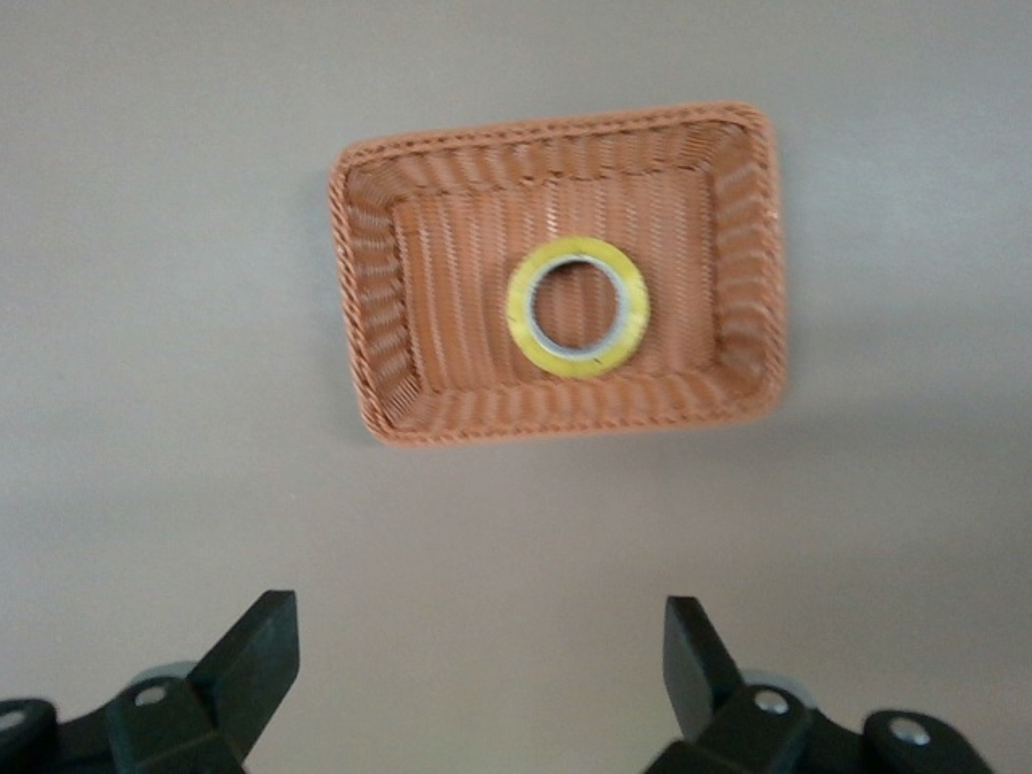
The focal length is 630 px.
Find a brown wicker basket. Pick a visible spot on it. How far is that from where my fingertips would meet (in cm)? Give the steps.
Where the fingertips would meet: at (481, 630), depth ~ 16.4 cm
Brown wicker basket: at (439, 210), depth ~ 54.1 cm
Ahead = object depth - fingertip depth = 54.1 - 16.4 = 37.7 cm
Right of the fingertips ~ -6.0 cm
Down from the fingertips ~ -22.1 cm
Distance = sqrt(ahead**2 + right**2 + down**2) = sqrt(37.7**2 + (-6.0)**2 + (-22.1)**2) = 44.1 cm
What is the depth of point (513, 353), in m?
0.560
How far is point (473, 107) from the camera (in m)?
0.533
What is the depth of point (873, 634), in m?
0.594
